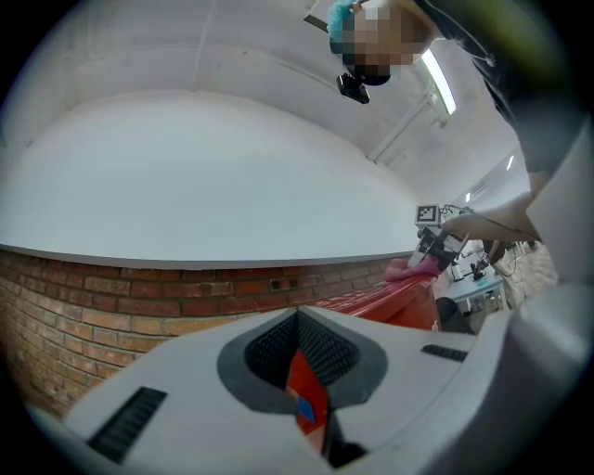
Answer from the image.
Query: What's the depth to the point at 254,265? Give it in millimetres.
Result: 428 mm or so.
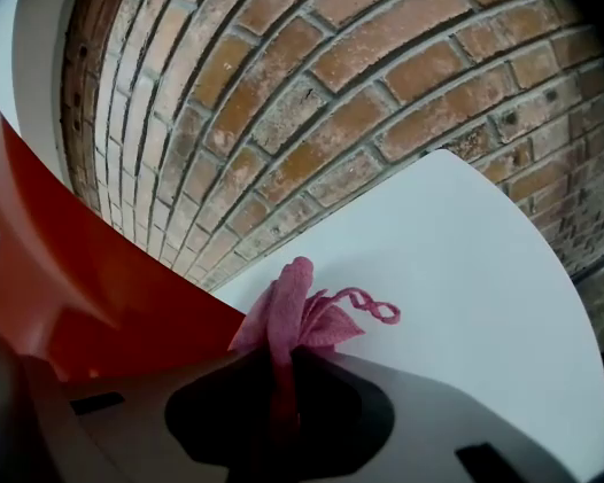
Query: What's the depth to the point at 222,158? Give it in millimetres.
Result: 262 mm or so.
